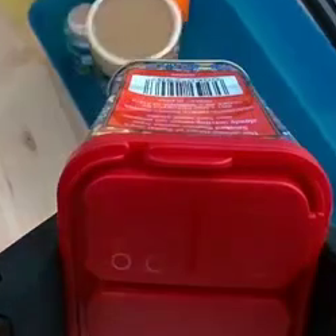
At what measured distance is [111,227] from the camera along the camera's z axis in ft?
0.245

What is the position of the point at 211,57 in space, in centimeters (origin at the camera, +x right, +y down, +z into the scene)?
(3.7, -9.7, 38.6)

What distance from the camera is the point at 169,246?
0.077 meters

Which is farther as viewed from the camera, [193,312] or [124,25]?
[124,25]

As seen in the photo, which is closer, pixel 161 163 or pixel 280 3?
pixel 161 163

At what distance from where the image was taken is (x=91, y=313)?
8.1cm

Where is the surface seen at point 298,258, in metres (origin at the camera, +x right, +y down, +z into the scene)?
(0.023, 0.016, 0.078)

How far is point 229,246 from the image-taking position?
0.252 feet

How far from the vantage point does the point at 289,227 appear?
0.250 feet

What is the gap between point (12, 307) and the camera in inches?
2.39

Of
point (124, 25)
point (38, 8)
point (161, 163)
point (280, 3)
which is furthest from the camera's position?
point (280, 3)

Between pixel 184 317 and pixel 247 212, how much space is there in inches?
0.94

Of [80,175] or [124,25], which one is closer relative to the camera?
[80,175]

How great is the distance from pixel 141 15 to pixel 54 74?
0.134 metres

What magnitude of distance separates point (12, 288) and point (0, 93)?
33.7 cm

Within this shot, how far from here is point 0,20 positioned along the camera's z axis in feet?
1.272

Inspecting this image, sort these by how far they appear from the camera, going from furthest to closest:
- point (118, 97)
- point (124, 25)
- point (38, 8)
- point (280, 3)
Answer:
1. point (280, 3)
2. point (38, 8)
3. point (124, 25)
4. point (118, 97)

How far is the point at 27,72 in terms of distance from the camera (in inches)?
14.79

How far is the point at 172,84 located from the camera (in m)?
0.106

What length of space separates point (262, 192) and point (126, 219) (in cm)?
2.3

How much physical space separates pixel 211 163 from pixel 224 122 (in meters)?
0.016

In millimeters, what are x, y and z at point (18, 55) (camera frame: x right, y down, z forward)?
(-133, -99, 379)

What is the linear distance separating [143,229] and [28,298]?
0.021 metres
